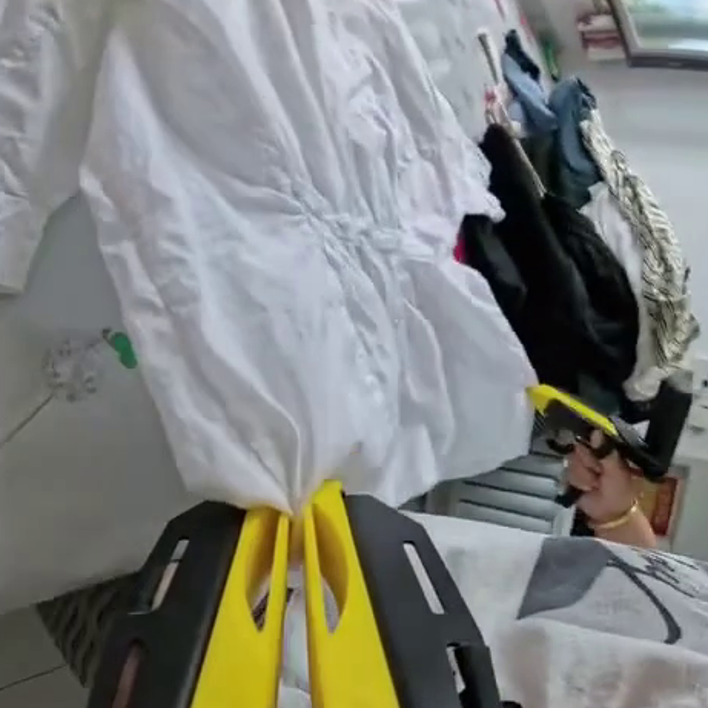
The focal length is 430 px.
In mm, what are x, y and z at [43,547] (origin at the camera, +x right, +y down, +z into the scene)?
(-175, 98, 185)

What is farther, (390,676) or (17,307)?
(17,307)

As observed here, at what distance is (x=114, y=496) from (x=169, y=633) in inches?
7.99

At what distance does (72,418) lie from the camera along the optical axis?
0.690 ft

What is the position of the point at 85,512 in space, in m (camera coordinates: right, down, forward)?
(-0.158, 0.085, 0.209)

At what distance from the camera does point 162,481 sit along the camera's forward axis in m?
0.255

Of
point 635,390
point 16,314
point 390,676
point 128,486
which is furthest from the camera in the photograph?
point 635,390

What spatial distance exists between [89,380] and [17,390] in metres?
0.043

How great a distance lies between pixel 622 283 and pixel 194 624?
0.990m

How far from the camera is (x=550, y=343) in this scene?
0.778 metres

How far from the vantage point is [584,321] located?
769 mm

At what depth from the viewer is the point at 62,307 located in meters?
0.212

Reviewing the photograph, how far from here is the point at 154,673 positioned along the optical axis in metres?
0.052

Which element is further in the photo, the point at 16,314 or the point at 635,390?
the point at 635,390

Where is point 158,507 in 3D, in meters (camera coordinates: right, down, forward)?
(-0.128, 0.096, 0.251)

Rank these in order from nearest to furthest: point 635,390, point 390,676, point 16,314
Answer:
point 390,676
point 16,314
point 635,390

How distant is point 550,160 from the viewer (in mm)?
909

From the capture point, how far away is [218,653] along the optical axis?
5.9 centimetres

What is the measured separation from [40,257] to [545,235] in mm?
754

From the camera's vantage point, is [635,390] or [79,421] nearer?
[79,421]

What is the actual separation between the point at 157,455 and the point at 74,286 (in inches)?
4.61

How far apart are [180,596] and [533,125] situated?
1.160 m

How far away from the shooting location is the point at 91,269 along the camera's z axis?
228 millimetres
